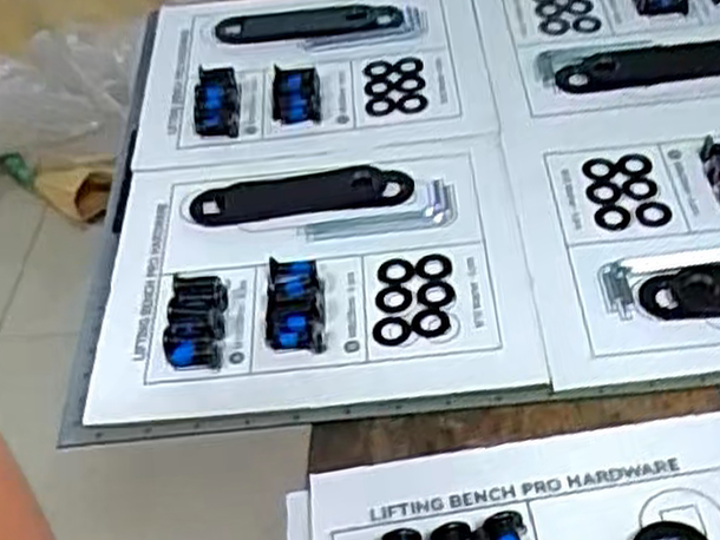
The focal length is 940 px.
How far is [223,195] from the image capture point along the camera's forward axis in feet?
1.86

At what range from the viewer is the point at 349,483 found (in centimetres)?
37.7

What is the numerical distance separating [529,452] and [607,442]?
31 millimetres

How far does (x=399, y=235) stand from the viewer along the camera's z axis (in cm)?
52.4

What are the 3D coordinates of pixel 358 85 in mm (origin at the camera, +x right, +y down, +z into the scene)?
(-1, -118, 623)

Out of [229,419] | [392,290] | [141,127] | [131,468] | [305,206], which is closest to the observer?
[229,419]

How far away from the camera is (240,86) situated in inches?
24.42

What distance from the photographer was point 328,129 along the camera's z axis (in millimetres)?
599

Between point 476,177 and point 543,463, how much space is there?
0.751 feet

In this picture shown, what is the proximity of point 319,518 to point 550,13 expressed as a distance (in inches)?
17.07

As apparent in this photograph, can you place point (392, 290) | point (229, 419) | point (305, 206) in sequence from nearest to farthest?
point (229, 419)
point (392, 290)
point (305, 206)

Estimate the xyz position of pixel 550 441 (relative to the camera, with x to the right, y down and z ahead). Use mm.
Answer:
(77, 69, 373)

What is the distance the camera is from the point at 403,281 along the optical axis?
497 mm

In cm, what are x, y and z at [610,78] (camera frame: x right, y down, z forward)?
(15.9, -12.1, 60.5)

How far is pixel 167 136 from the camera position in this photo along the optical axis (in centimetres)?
61.2

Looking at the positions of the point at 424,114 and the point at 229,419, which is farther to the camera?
the point at 424,114

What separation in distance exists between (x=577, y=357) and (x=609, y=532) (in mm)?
122

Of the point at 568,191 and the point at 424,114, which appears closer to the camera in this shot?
the point at 568,191

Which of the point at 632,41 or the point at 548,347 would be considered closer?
the point at 548,347

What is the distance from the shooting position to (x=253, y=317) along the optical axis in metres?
0.49

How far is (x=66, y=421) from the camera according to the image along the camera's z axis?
47.6 cm

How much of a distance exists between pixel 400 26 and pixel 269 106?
116mm

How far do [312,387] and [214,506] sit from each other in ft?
2.65
